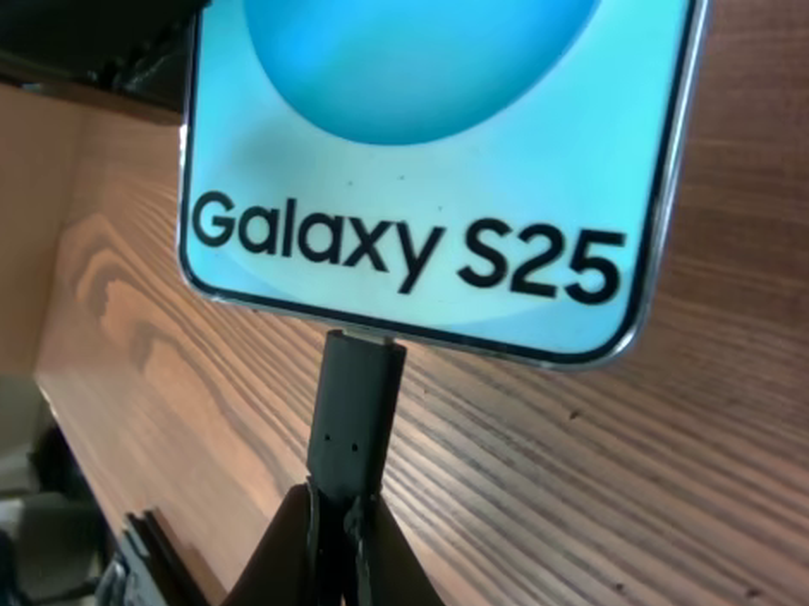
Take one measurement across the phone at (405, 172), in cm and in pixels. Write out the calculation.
True span ≈ 7.0 cm
Endpoints: (182, 161), (674, 186)
Apparent span = √((674 - 182)² + (186 - 161)²) = 493 px
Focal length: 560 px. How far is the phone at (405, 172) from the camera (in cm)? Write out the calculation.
Distance = focal length · true span / apparent span = 560 · 7.0 / 493 = 8.0 cm
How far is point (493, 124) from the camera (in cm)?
7.0
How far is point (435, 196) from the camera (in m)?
0.074
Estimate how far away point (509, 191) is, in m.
0.069
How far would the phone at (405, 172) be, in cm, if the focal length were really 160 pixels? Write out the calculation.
Distance = focal length · true span / apparent span = 160 · 7.0 / 493 = 2.3 cm
